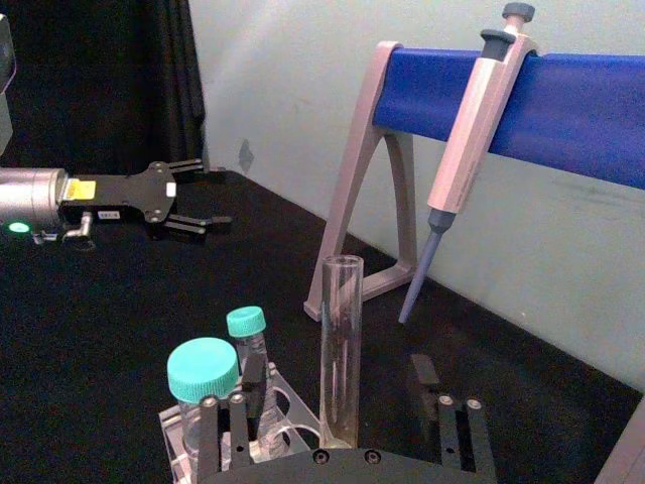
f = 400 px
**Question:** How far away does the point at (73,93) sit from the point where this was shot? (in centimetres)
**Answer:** 82.7 cm

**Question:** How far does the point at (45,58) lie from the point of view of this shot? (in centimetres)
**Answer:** 78.1 cm

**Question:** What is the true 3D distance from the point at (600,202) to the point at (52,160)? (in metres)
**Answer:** 0.973 m

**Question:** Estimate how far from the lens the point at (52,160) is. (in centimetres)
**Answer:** 84.7 cm

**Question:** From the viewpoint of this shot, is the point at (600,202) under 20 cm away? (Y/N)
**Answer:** N

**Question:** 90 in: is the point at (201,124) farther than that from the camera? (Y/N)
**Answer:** N

